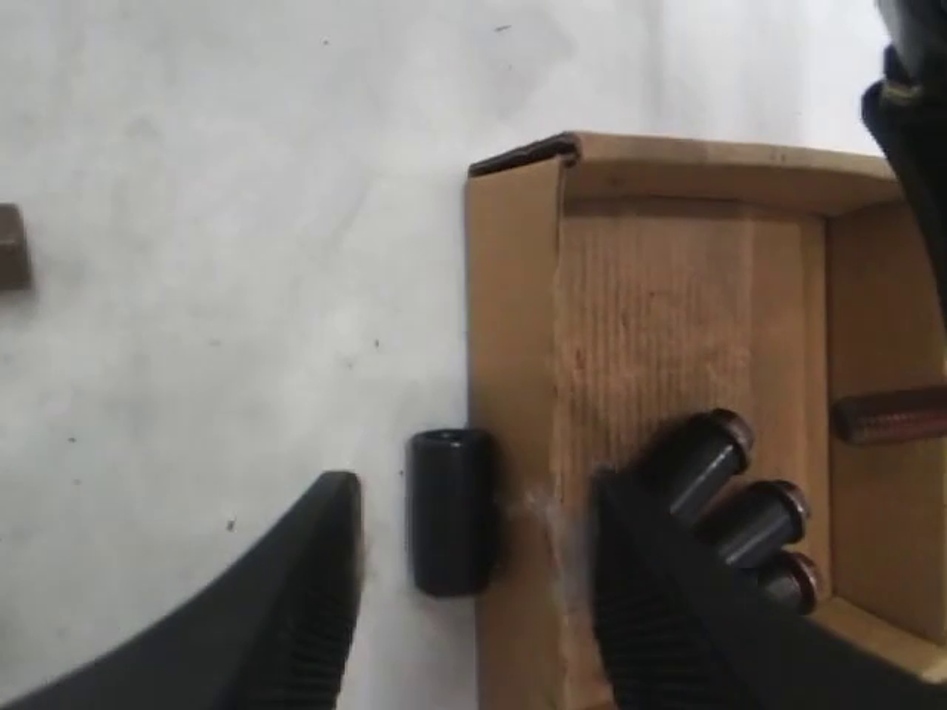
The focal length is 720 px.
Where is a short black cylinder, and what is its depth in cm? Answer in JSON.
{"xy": [452, 462], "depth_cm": 15.7}
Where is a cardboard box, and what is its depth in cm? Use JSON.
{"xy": [659, 280], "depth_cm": 21.0}
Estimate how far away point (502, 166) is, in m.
0.159
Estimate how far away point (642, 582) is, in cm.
9.1
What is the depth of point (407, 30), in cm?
16.7
